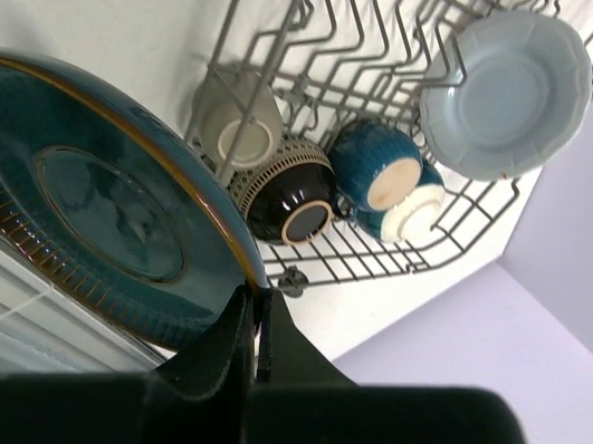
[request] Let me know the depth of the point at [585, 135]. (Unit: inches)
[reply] roughly 26.9 in
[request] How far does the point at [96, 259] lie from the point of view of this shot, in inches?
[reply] roughly 7.7 in
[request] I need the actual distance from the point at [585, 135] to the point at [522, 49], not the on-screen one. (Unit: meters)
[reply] roughly 0.375 m
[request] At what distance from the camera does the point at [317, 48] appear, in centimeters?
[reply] roughly 36.2 cm
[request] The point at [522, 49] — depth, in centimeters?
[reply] roughly 39.6 cm
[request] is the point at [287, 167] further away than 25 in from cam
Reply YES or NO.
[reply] NO
